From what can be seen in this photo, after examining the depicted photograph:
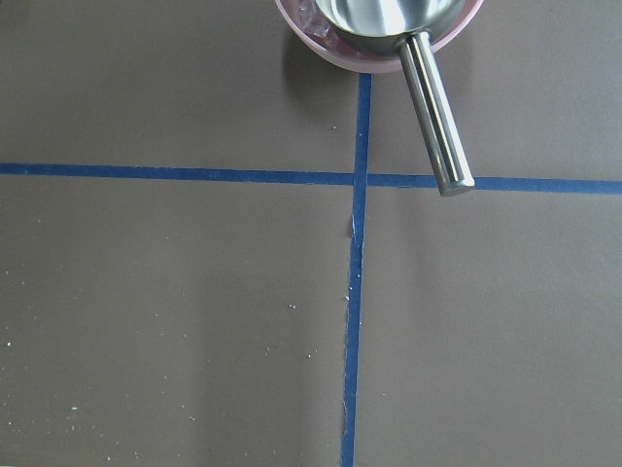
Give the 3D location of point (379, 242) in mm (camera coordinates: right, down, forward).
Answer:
(54, 9, 360)

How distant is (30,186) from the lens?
39.0 centimetres

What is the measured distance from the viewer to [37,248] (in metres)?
0.39

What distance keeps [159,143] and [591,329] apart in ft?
1.23

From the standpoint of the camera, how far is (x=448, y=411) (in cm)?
35.1

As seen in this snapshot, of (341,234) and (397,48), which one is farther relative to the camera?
(341,234)

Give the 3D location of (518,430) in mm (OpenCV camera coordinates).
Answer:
(159, 153, 346)

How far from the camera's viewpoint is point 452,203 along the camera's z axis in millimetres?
355

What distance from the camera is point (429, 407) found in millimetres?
353

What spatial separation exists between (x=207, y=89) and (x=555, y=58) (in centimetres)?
27.9

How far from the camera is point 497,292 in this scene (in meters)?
0.35

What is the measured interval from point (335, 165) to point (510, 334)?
19.0 centimetres

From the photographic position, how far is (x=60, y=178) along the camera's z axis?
1.271 ft

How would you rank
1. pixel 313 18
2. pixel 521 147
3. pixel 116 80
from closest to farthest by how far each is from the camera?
pixel 313 18, pixel 521 147, pixel 116 80

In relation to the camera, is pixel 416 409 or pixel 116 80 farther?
pixel 116 80

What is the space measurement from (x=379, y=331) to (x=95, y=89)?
1.031 feet

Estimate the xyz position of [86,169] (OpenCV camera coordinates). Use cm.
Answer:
(-19.4, -5.3, 38.5)

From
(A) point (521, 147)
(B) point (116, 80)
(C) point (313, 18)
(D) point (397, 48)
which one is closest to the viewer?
(D) point (397, 48)

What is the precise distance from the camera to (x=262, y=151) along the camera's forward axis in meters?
0.37

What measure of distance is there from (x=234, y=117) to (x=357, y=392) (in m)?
0.24

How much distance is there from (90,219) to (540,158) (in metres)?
0.37

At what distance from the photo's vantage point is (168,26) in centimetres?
38.1

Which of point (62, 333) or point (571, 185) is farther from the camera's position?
point (62, 333)
